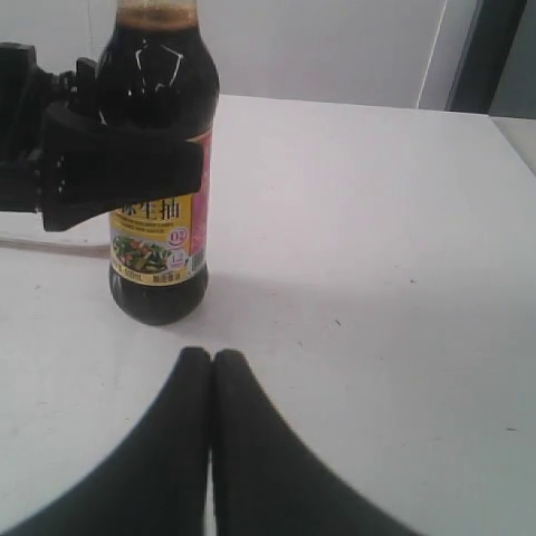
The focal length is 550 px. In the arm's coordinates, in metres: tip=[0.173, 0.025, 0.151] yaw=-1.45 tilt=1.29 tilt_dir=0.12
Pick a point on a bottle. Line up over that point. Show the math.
Bottle: pixel (163, 240)
Where the gripper would land: below the picture
Error right in the picture ≈ -0.024 m
Error up in the picture ≈ 0.167 m
Picture right, in the arm's axes = (cos(yaw), sin(yaw)) = (cos(-1.45), sin(-1.45)) = (0.121, -0.993)
Picture up, in the arm's axes = (-sin(yaw), cos(yaw)) = (0.993, 0.121)
Move = error right · picture right + error up · picture up = -0.024 · (0.121, -0.993) + 0.167 · (0.993, 0.121) = (0.163, 0.044) m
Target = tip + move = (0.173, 0.025) + (0.163, 0.044) = (0.336, 0.069) m
Length of the move = √(0.163² + 0.044²) = 0.169 m
Lined up before the move (within 0.02 m)? 0.169 ≥ 0.02, so no
